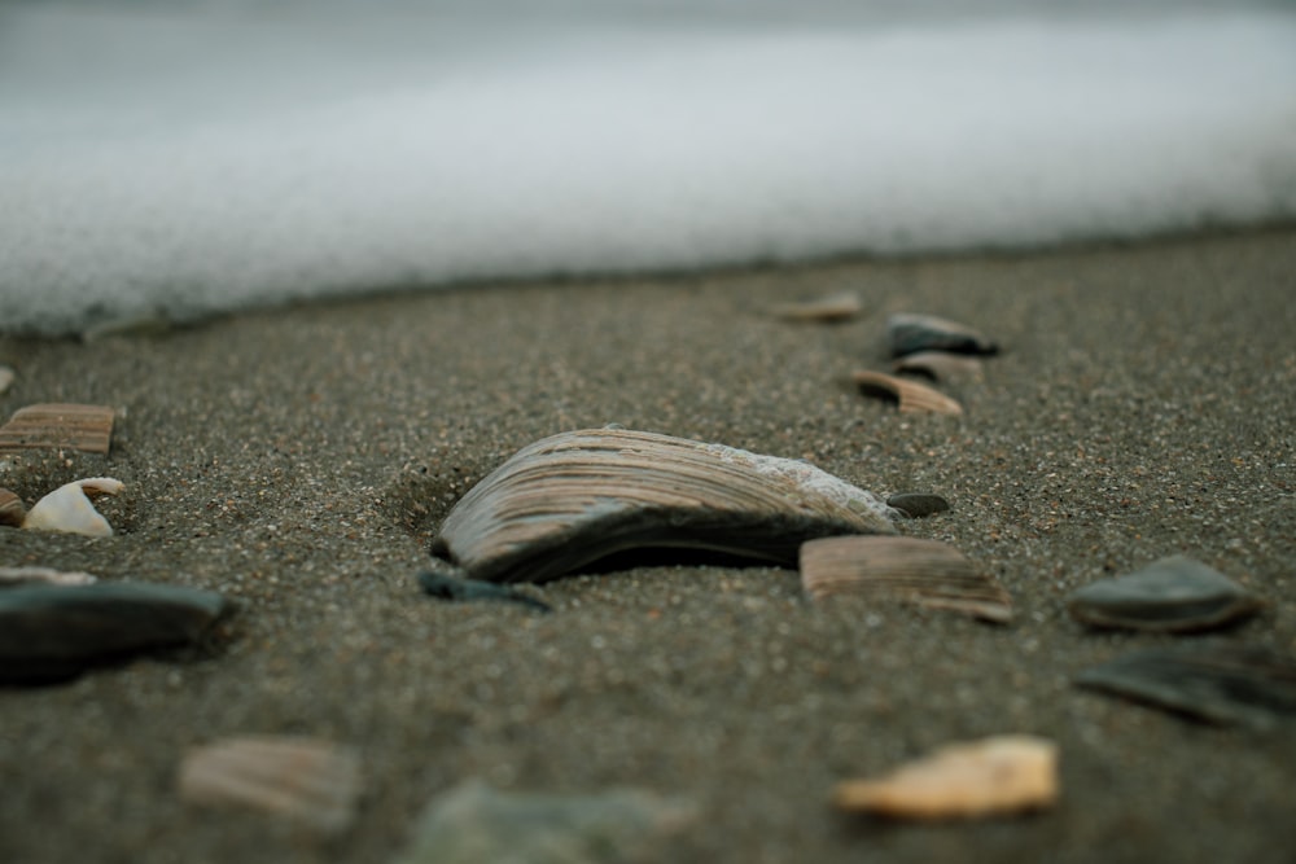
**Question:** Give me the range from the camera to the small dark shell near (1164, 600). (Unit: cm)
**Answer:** 22.6 cm from the camera.

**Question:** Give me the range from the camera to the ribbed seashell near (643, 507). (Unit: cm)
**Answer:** 24.2 cm from the camera.

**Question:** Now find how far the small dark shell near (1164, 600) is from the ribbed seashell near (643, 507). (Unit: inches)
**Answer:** Approximately 3.0 in.

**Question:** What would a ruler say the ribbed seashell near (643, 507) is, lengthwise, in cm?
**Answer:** Around 6.7 cm, longest side.

